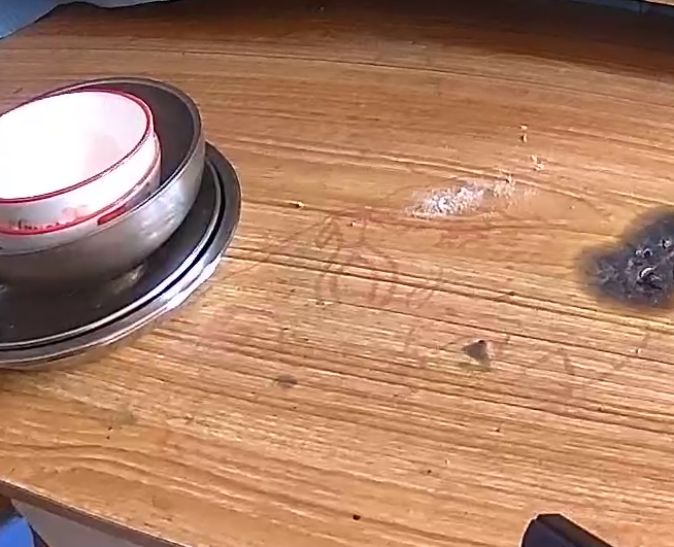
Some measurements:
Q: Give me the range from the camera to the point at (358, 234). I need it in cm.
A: Around 35.7 cm.
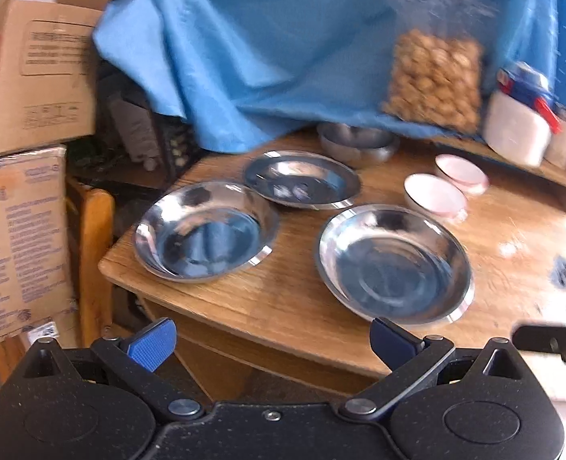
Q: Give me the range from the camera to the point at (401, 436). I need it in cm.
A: Around 4.6 cm.
